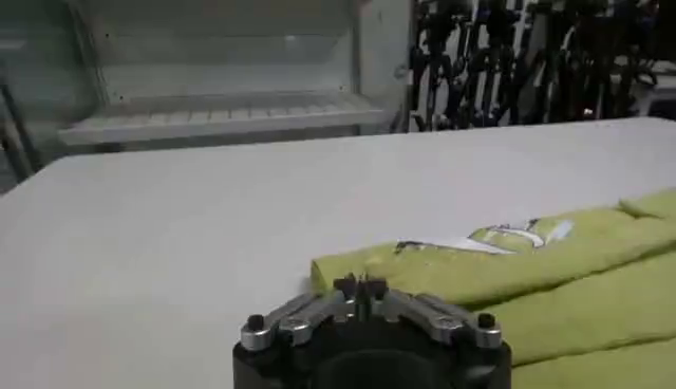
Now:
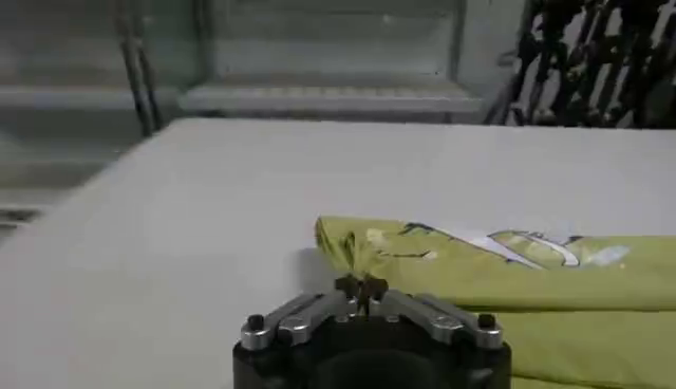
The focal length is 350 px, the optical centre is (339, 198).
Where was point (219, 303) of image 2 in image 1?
[121, 365]
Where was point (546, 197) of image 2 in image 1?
[448, 195]
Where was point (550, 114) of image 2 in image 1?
[445, 119]
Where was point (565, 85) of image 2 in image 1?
[452, 91]
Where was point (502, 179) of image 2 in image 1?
[408, 183]
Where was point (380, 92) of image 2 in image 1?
[289, 110]
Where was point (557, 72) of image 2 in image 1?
[444, 81]
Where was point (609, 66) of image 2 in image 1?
[485, 73]
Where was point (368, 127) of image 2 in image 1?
[277, 147]
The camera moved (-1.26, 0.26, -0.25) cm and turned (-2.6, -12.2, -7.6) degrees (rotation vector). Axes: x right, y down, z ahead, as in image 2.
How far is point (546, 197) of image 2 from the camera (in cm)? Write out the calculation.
Match in image 1: (448, 195)
Lens distortion: small
Without the rotation = (448, 195) rotated by (2.6, 12.2, 7.6) degrees = (537, 199)
Parallax in x = 537 - 546 = -9 px, too small to triangulate
Estimated depth ≈ 38.2 cm
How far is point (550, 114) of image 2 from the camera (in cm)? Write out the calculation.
Match in image 1: (445, 119)
Lens distortion: small
Without the rotation = (445, 119) rotated by (2.6, 12.2, 7.6) degrees = (547, 115)
Parallax in x = 547 - 550 = -3 px, too small to triangulate
Estimated depth ≈ 109.5 cm
